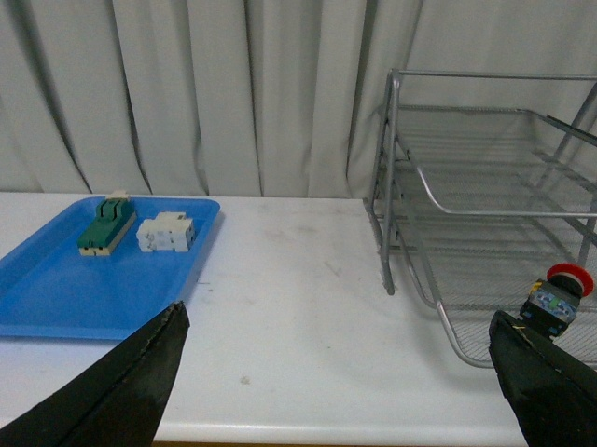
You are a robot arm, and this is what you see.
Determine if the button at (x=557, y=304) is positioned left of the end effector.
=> Nope.
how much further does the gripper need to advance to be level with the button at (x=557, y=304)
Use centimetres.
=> About 16.1 cm along the axis.
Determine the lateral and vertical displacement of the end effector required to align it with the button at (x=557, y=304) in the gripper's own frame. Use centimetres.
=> You'd move 21.1 cm to the right and 14.2 cm down.
